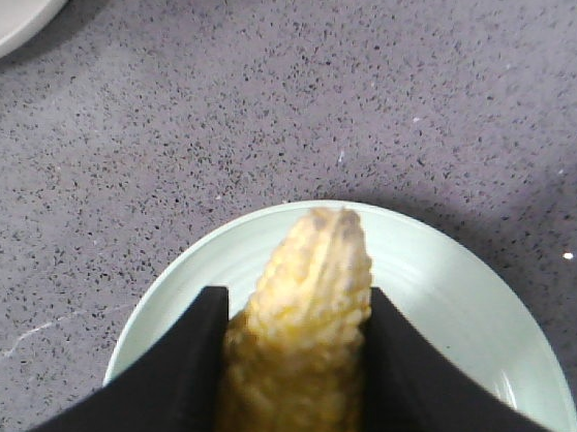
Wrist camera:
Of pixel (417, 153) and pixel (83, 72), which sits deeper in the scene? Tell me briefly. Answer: Farther: pixel (83, 72)
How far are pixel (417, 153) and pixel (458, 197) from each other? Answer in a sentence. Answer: The distance is about 0.030 meters.
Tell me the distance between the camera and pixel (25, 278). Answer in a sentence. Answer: The camera is 0.288 meters from pixel (25, 278).
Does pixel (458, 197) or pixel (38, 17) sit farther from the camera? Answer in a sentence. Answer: Pixel (38, 17) is deeper.
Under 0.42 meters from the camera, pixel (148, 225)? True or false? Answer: true
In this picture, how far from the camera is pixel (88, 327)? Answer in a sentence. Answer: It's roughly 0.274 meters from the lens.
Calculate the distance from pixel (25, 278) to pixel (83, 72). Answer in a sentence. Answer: It's about 0.126 meters.
